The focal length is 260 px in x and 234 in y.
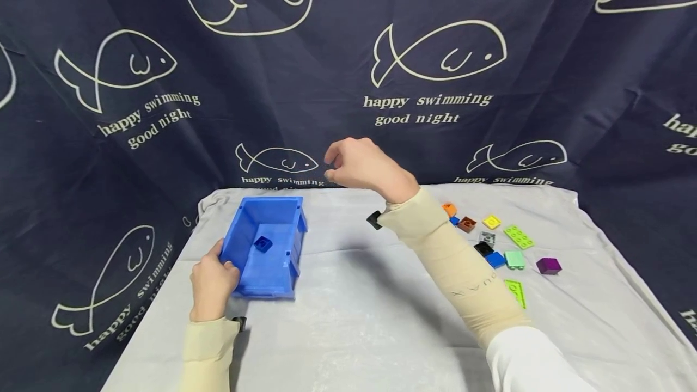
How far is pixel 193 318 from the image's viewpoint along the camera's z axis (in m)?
0.41

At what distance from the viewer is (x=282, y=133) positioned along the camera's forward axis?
607mm

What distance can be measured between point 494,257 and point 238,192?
73.7cm

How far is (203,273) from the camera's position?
1.481ft

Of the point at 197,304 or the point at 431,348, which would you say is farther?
the point at 431,348

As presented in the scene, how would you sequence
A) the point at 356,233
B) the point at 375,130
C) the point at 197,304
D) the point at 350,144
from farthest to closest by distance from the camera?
the point at 356,233, the point at 375,130, the point at 197,304, the point at 350,144

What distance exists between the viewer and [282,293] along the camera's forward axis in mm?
517

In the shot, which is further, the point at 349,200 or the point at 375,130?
the point at 349,200

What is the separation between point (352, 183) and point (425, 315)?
0.36m

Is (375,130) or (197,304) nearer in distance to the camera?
(197,304)

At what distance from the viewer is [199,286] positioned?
443 mm

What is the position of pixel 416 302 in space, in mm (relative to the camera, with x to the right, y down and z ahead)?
(155, 248, 535)

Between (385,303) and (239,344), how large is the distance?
305mm

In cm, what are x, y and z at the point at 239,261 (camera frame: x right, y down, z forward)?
(-24.1, 17.2, 59.9)

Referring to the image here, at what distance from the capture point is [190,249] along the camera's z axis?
0.66m

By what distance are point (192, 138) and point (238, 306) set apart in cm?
48.1

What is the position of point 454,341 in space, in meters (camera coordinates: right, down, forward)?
(0.208, 0.302, 0.477)

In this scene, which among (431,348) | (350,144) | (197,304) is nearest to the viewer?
(350,144)

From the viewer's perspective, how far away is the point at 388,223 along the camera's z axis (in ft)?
1.16

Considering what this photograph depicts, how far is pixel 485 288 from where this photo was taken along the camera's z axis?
0.33 metres

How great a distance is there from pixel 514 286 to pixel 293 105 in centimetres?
63.0

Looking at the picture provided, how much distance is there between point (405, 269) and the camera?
1.907 feet

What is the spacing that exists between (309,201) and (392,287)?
0.34 m
